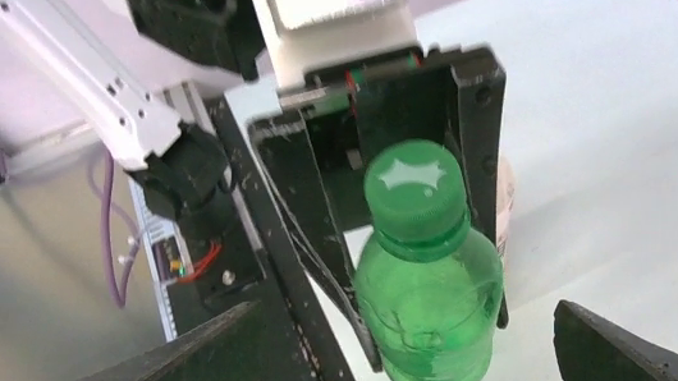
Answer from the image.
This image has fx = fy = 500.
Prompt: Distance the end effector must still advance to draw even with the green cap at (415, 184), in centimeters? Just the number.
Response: 2.6

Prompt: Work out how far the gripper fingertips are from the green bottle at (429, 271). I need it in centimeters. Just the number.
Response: 2.0

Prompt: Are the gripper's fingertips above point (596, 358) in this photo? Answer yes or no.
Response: Yes.

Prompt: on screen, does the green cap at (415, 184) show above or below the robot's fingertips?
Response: Above.

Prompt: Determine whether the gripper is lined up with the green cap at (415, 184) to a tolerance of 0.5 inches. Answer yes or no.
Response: No.

